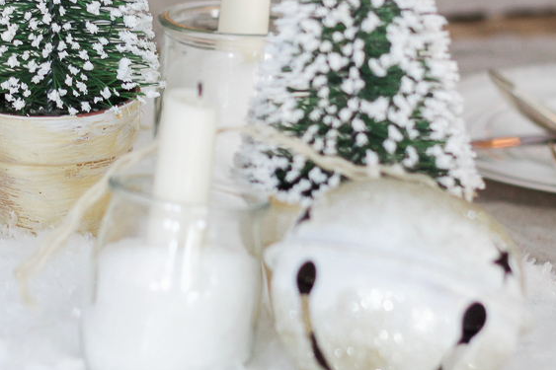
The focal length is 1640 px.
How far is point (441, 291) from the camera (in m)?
0.594
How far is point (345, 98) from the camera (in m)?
0.672
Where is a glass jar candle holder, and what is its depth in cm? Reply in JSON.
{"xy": [171, 283], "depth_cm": 60.7}
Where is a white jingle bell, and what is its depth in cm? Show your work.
Position in the image: (397, 294)
Endpoints: (267, 265), (520, 323)
Span in the image = sqrt((520 - 267)**2 + (323 - 265)**2) = 260 px
Actual span ~ 9.6 cm
Depth = focal length * actual span / span in the image = 1640 * 9.6 / 260 = 60.6 cm
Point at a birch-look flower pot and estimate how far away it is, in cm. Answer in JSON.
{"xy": [44, 159], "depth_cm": 72.4}
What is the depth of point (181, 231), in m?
0.607
